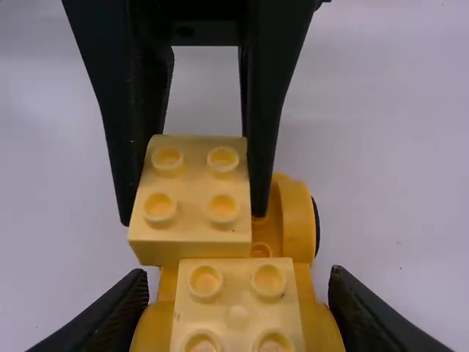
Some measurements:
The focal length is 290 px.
I need to center on the square yellow plastic block at (191,213). Shift left or right?
=> left
Up or down, in the image from the gripper's camera, to point the fingers at the square yellow plastic block at (191,213)?
=> up
